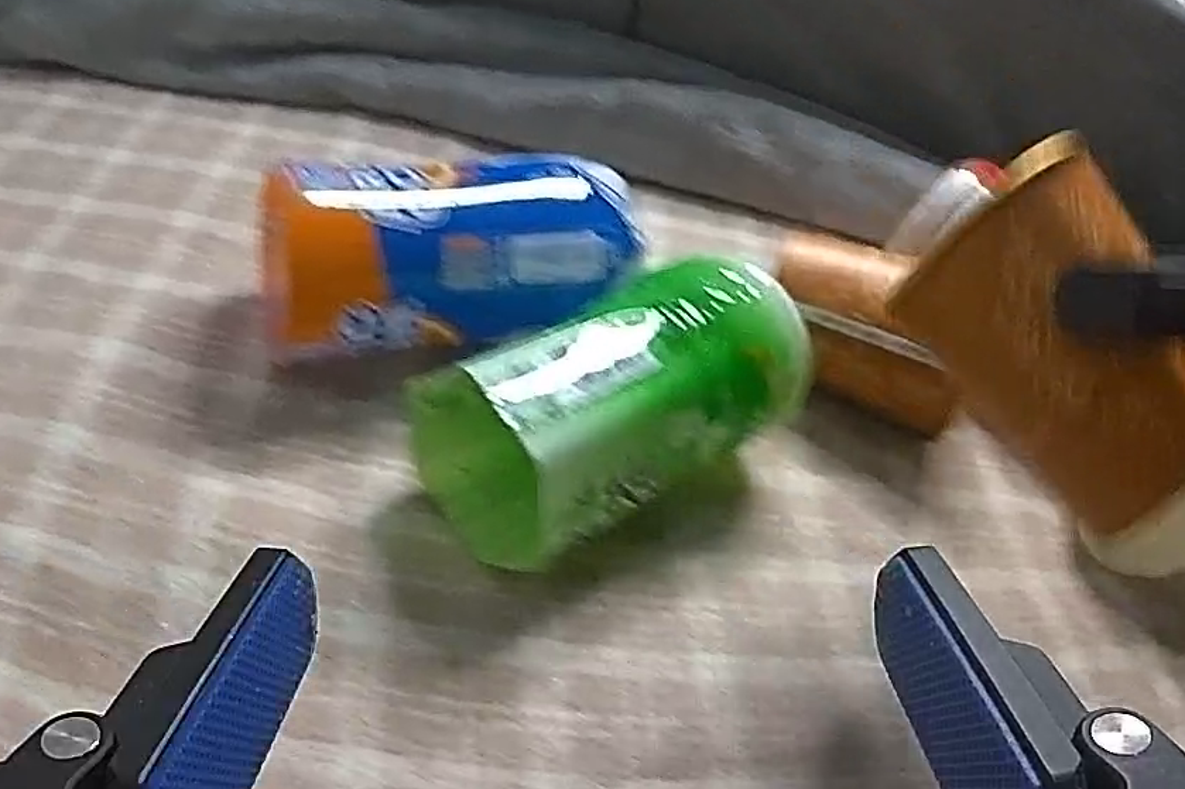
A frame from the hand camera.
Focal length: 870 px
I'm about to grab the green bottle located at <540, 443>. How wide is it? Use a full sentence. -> From the image, the width of the green bottle located at <540, 443> is estimated at 0.056m.
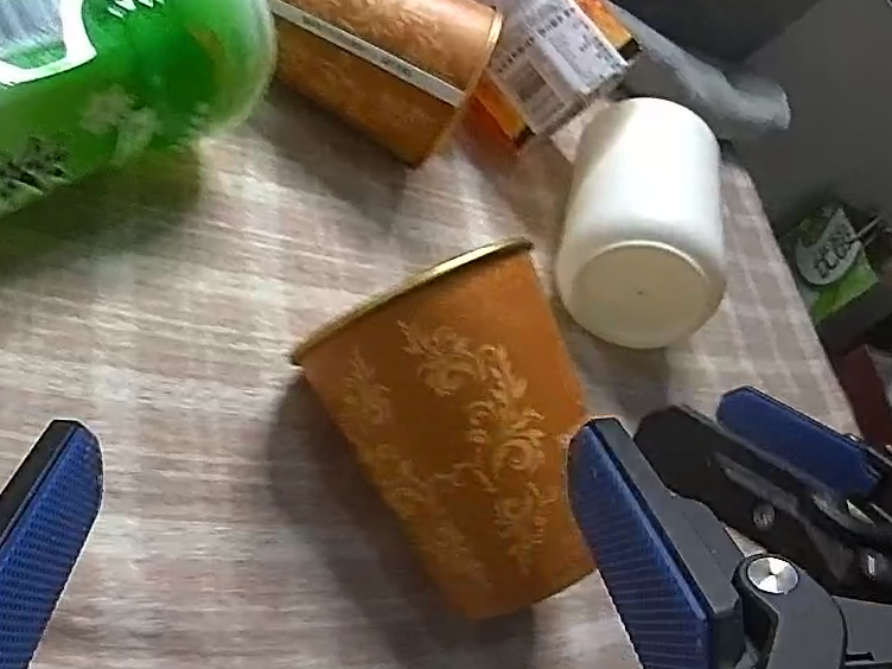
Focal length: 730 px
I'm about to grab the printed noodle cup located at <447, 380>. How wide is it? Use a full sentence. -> From the image, the width of the printed noodle cup located at <447, 380> is estimated at 0.058m.
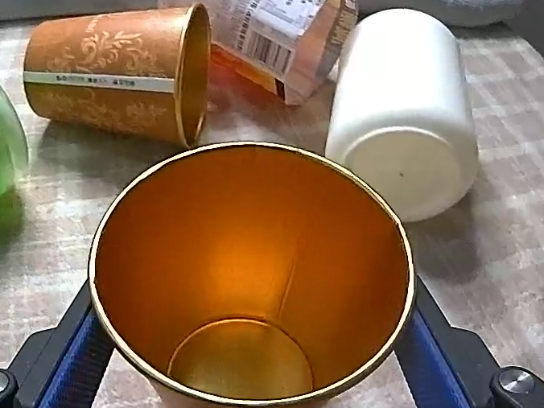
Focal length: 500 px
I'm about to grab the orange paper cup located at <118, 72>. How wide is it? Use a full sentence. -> From the image, the width of the orange paper cup located at <118, 72> is estimated at 0.056m.
